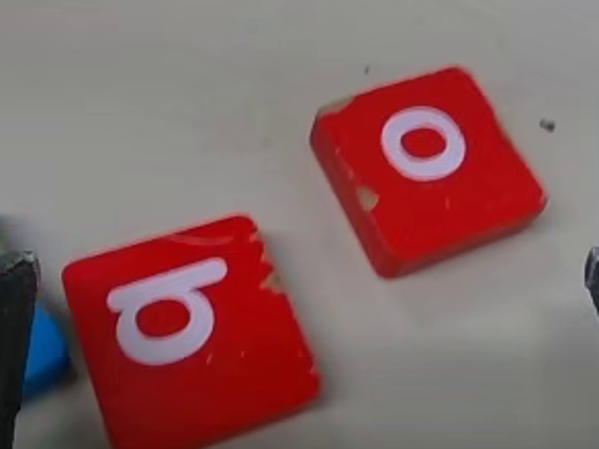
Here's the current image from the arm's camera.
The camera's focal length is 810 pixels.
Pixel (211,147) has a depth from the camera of 13.0 centimeters.
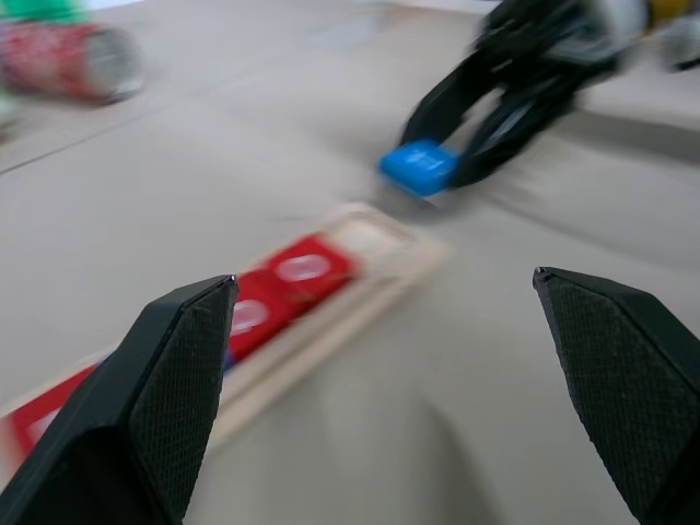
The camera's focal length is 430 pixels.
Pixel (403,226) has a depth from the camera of 20.3 centimeters.
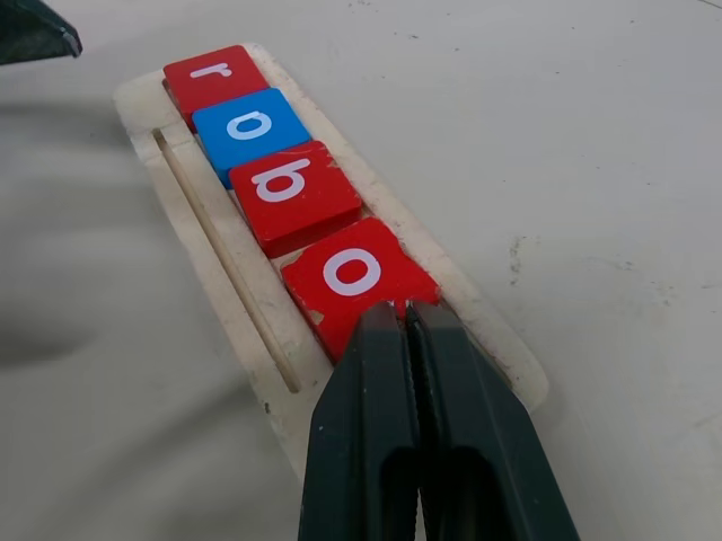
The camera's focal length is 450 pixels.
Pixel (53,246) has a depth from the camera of 13.1 centimeters.
